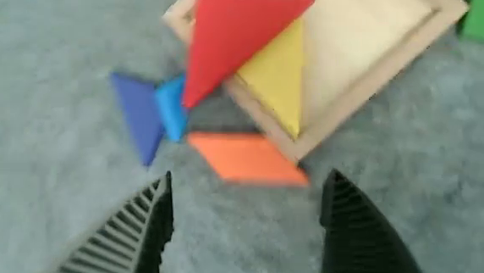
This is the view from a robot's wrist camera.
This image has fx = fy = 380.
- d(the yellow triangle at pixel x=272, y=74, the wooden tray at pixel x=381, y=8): 73 millimeters
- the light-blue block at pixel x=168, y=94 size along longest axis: 38 millimeters
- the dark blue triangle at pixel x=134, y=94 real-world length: 50 millimeters
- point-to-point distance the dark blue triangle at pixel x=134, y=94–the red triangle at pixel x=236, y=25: 77 millimeters
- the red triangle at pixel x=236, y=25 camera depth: 226 millimeters
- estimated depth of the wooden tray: 223 millimeters
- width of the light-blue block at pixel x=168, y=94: 15 millimeters
